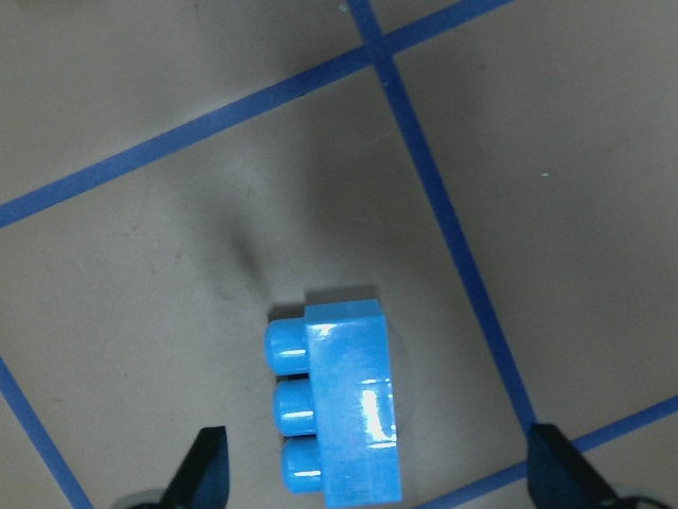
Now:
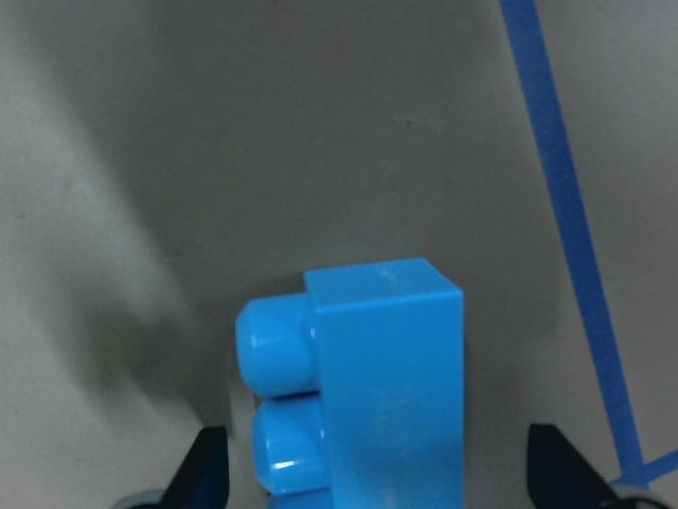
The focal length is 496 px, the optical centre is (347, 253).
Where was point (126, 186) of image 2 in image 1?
[203, 235]
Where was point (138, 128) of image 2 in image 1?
[212, 203]
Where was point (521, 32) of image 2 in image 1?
[436, 145]
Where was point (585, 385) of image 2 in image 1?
[501, 375]
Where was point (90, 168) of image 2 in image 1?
[184, 225]
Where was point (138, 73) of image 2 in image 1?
[213, 173]
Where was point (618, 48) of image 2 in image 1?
[500, 152]
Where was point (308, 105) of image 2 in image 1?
[308, 189]
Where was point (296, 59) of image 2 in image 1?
[301, 164]
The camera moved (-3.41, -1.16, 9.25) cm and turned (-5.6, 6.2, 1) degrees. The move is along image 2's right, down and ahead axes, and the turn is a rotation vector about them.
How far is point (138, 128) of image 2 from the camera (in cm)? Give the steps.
Same point in image 1: (212, 203)
Lens distortion: small
Corrected for the turn = (212, 203) rotated by (5.6, -6.2, -1) degrees = (148, 154)
Parallax in y = 154 - 128 = 26 px
Pixels from centre = 154 - 253 = -99 px
Depth = (focal length * move down - pixels from centre * move ahead) / parallax = (496 * (-1.16) - (-99) * 9.25) / 26 = (-575.36 - (-915.75)) / 26 = 340.39 / 26 = 13.1 cm
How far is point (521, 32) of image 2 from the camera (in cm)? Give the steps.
Same point in image 1: (436, 145)
Lens distortion: small
Corrected for the turn = (436, 145) rotated by (5.6, -6.2, -1) degrees = (381, 94)
Parallax in x = 381 - 521 = -140 px
Pixels from centre = 381 - 347 = 34 px
Depth = (focal length * move right - pixels from centre * move ahead) / parallax = (496 * (-3.41) - 34 * 9.25) / (-140) = (-1691.36 - 314.5) / (-140) = -2005.86 / (-140) = 14.3 cm
